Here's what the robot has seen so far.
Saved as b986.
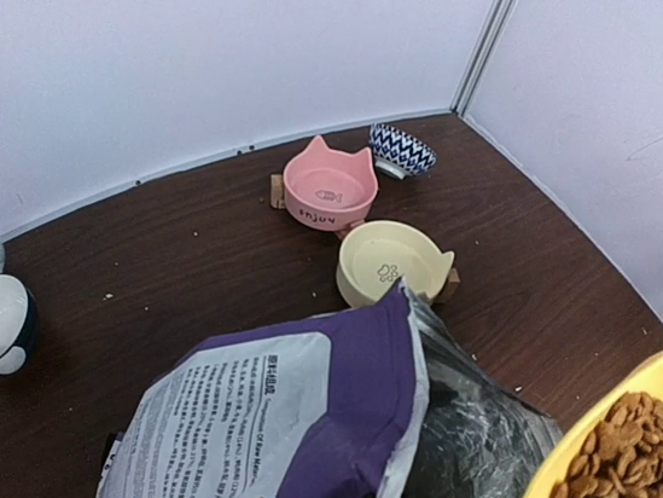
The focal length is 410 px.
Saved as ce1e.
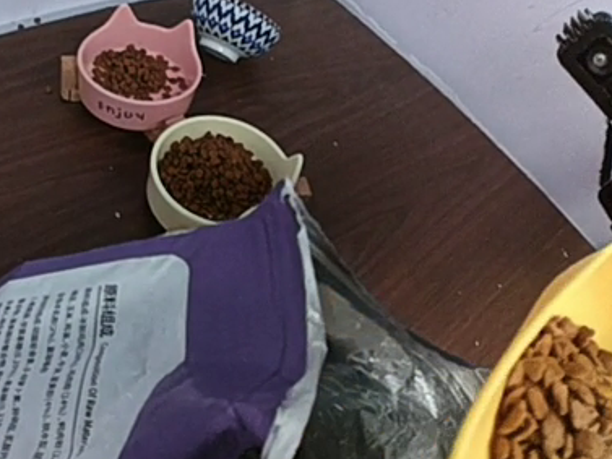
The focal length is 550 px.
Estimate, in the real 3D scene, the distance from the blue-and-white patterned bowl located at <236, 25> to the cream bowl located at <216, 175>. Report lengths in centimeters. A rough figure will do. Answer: 20cm or so.
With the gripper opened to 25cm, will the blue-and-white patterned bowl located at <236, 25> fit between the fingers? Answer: yes
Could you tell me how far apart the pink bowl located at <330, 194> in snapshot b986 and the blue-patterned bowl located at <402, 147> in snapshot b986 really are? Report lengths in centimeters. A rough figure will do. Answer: That's roughly 12cm.
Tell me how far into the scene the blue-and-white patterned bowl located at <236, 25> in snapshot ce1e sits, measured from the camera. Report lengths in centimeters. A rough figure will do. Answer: It's 58cm away.
